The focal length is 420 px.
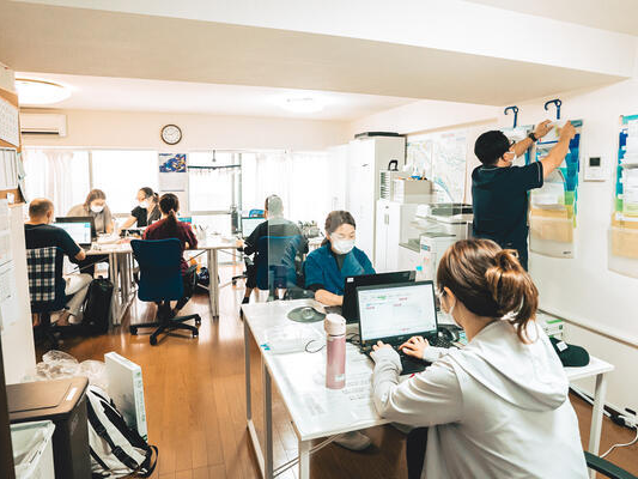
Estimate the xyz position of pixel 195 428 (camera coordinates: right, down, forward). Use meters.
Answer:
(-0.75, 1.15, 2.56)

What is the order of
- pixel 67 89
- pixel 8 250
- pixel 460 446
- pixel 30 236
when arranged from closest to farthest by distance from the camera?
pixel 460 446 < pixel 8 250 < pixel 30 236 < pixel 67 89

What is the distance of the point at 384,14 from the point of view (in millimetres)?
1877

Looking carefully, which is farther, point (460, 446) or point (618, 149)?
point (618, 149)

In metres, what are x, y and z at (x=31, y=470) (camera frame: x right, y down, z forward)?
(-0.85, 0.68, 1.24)

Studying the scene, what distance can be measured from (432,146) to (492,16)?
2.96 m

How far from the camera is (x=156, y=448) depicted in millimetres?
2342

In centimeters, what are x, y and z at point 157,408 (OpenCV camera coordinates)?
(-106, 111, 276)

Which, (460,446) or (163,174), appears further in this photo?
(163,174)

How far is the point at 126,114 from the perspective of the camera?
6117 millimetres

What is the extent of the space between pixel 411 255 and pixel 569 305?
1554 millimetres

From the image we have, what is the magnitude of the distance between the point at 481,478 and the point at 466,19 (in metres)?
1.96

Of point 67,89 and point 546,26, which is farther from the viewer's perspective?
point 67,89

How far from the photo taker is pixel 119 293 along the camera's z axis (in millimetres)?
4413

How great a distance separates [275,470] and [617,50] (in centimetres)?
303

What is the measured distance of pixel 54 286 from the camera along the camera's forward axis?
343cm

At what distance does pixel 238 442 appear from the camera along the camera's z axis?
2428 mm

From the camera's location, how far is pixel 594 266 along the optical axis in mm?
2768

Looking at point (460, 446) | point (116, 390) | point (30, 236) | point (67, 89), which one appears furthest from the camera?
point (67, 89)

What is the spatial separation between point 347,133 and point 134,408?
18.7ft

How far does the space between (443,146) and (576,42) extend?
8.06ft

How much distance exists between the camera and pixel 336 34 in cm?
182

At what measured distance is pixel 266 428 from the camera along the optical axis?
74.0 inches
